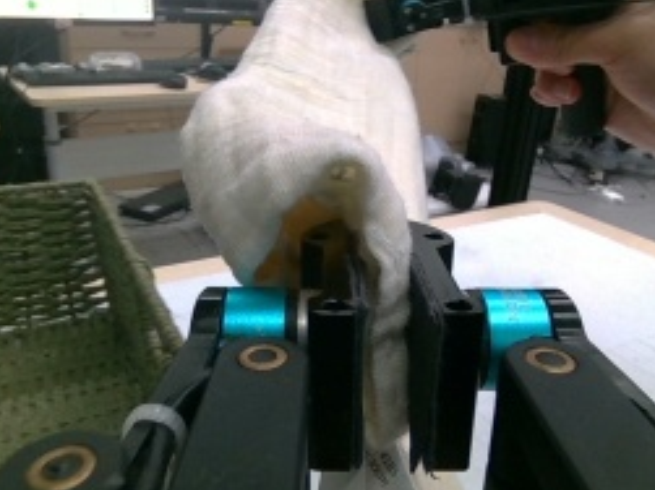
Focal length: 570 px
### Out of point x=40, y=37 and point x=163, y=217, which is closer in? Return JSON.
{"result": "point x=40, y=37"}

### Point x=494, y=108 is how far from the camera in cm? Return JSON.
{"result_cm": 319}

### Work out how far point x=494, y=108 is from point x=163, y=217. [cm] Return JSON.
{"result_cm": 193}

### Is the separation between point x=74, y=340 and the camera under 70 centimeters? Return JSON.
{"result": true}

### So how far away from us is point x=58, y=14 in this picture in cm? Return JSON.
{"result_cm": 161}

